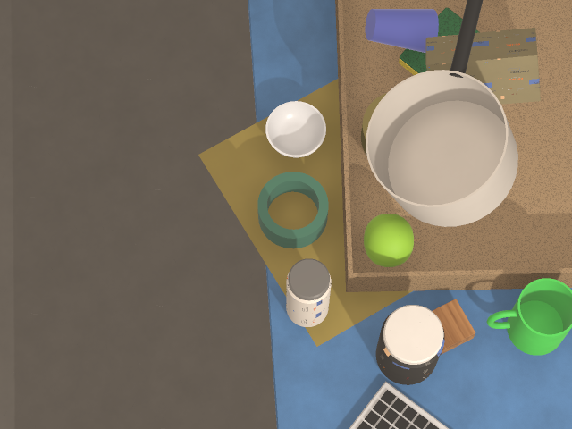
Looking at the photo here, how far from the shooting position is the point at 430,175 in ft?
7.070

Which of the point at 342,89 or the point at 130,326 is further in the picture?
the point at 130,326

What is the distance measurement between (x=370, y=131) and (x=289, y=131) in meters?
0.199

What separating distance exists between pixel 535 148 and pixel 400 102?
0.817ft

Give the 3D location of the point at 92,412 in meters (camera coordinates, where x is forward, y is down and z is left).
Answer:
(2.766, 0.370, 0.361)

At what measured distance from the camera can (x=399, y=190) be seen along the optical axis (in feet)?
7.095

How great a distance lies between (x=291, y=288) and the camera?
201.7 cm

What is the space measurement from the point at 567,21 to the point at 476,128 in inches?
11.34

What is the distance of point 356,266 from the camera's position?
2180 mm

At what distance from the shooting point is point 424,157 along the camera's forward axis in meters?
2.165

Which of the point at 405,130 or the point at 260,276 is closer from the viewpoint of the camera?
the point at 405,130

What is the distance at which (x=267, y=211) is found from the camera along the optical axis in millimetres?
2161

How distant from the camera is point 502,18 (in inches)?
91.16

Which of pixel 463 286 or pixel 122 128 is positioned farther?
pixel 122 128

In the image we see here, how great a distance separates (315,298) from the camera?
79.41 inches

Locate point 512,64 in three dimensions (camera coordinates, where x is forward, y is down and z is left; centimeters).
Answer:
(213.4, -21.6, -32.6)

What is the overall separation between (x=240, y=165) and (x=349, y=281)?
0.261m

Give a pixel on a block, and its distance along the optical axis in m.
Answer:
[454,325], 2.124 m
